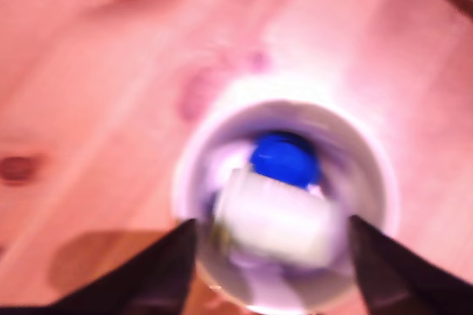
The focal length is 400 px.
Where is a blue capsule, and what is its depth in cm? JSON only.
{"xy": [284, 158], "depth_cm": 20.7}
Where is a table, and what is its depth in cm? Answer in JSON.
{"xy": [78, 62], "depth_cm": 22.8}
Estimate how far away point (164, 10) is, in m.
0.234
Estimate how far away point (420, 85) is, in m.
0.236
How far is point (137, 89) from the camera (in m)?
0.228
